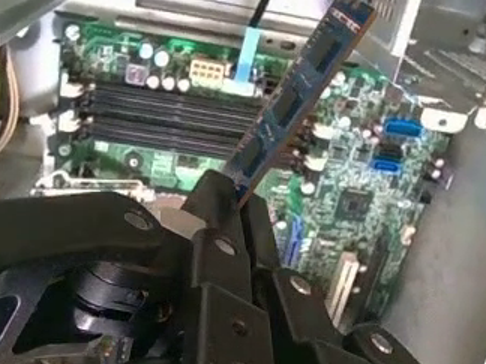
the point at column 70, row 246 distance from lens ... 9.4 cm
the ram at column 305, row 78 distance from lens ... 14.4 cm
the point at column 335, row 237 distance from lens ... 40.6 cm
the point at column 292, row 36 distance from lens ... 35.9 cm
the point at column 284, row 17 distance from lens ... 35.9 cm
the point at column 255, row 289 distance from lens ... 11.9 cm
